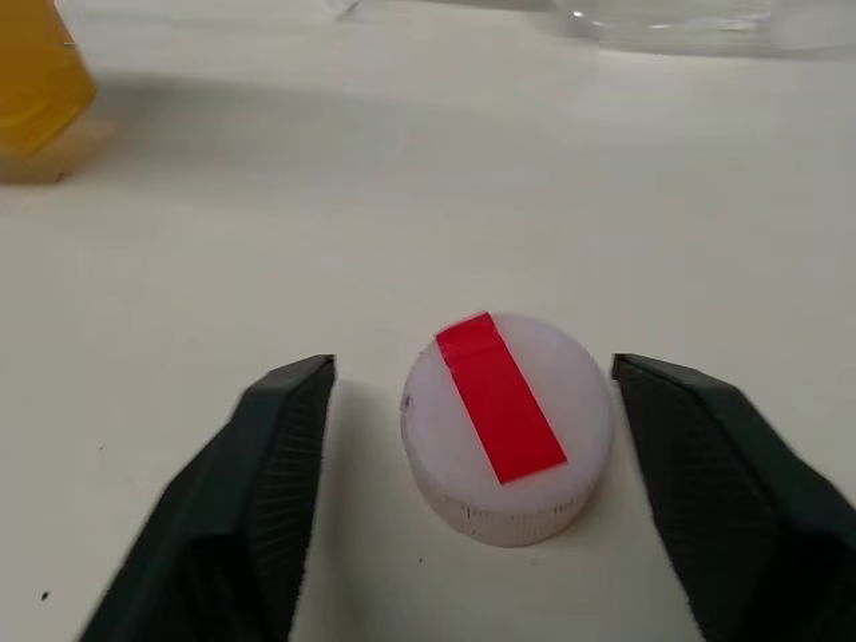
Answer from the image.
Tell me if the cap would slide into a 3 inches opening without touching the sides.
yep

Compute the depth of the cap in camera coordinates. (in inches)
approximately 3 inches

